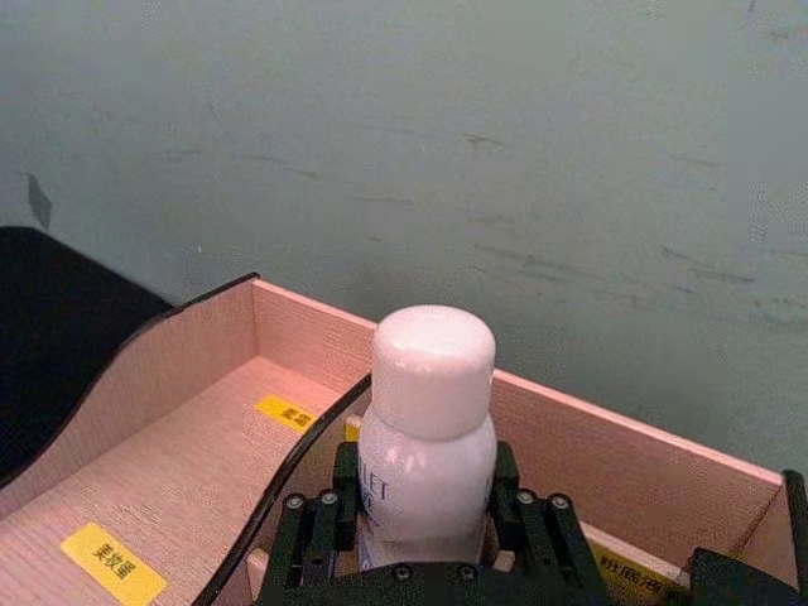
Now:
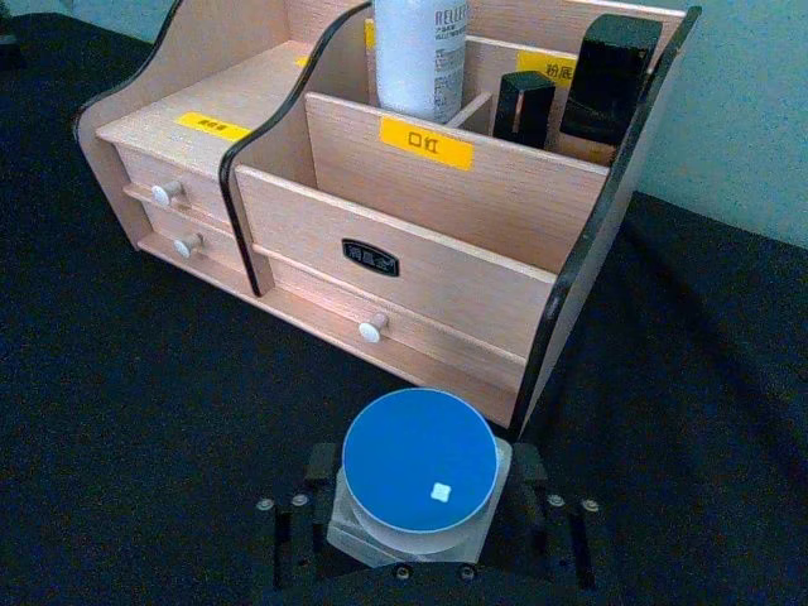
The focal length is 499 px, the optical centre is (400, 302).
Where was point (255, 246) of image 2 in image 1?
out of view
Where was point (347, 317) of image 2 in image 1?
out of view
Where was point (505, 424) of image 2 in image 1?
out of view
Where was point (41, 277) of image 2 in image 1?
out of view
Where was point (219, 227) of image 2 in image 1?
out of view
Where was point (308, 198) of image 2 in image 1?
out of view
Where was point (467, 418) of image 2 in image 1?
out of view
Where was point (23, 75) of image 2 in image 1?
out of view
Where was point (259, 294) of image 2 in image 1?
out of view
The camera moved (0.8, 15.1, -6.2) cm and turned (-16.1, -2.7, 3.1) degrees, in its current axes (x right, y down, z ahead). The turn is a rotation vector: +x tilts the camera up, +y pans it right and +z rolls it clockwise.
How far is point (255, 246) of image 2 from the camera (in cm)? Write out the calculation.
In image 1: out of view, so can't triangulate
Estimated depth ≈ 26.9 cm
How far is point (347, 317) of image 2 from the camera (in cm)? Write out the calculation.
In image 1: out of view, so can't triangulate
Estimated depth ≈ 27.7 cm
